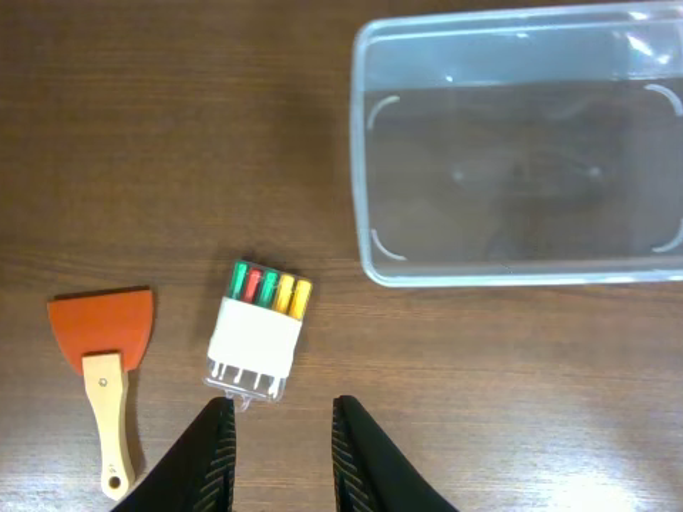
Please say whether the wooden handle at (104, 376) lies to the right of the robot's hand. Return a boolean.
False
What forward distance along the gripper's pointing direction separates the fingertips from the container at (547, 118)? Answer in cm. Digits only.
35.2
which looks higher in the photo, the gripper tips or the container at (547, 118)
The container at (547, 118)
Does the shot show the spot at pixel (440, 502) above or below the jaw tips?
Below
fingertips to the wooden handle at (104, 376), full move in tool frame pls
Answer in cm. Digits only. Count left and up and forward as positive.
(16.1, -20.1, 24.7)
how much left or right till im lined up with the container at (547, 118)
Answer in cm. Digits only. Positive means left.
-23.1
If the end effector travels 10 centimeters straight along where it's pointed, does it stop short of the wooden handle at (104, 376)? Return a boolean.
True
